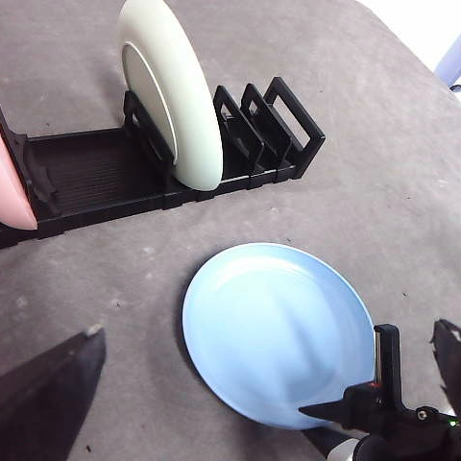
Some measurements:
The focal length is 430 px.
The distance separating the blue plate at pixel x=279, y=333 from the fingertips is 13.4 inches.
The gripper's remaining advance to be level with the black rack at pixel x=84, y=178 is 14.2 inches.
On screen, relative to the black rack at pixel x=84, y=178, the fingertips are lower.
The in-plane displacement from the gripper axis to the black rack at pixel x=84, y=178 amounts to 8.0 inches left and 1.6 inches down.
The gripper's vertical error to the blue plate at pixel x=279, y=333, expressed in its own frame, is 7.4 inches down.
